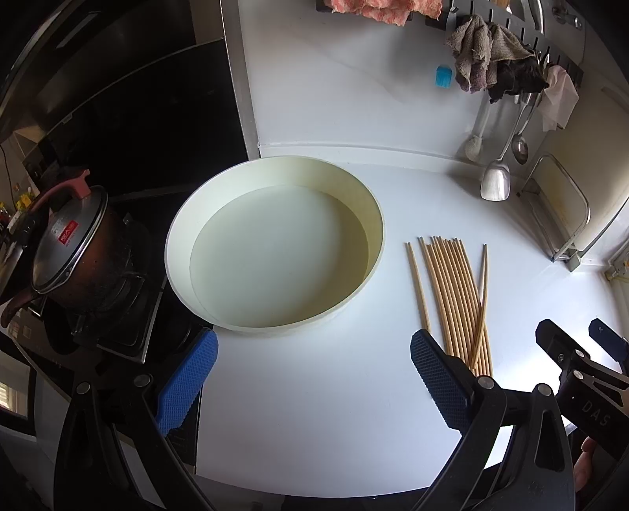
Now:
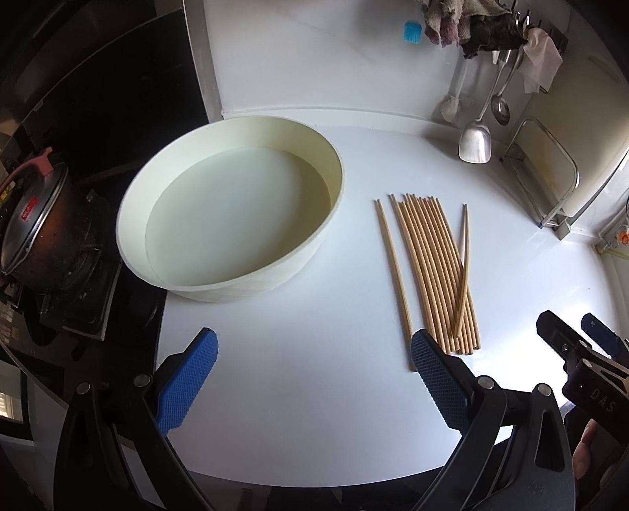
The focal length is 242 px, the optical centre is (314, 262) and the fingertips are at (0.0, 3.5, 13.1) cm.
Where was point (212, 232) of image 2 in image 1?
[259, 271]
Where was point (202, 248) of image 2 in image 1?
[249, 286]
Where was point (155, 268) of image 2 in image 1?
[203, 301]
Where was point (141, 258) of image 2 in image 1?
[188, 290]
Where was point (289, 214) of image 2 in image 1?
[332, 258]
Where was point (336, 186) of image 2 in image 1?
[376, 235]
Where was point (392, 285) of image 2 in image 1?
[421, 325]
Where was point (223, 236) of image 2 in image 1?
[270, 276]
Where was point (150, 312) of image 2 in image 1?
[183, 335]
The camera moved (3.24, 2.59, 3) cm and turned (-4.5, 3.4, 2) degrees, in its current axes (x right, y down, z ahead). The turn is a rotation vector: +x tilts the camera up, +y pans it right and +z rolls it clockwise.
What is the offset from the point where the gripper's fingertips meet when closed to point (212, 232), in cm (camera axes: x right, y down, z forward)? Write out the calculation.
Same point in image 1: (259, 271)
Lens distortion: too large to triangulate
Depth ~ 26.8 cm
Right of the camera ~ -12.1 cm
Down from the camera ~ -3.7 cm
From the fingertips = (right, down, depth) - fingertips = (-12.1, -3.7, 26.8) - (0.0, 3.5, 13.1) = (-12.1, -7.2, 13.7) cm
Between the fingers? no
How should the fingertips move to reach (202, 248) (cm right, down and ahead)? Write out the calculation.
Same point in image 1: (249, 286)
Lens distortion: too large to triangulate
Depth ~ 25.7 cm
Right of the camera ~ -12.9 cm
Down from the camera ~ -1.7 cm
From the fingertips = (right, down, depth) - fingertips = (-12.9, -1.7, 25.7) - (0.0, 3.5, 13.1) = (-12.9, -5.2, 12.6) cm
Between the fingers? no
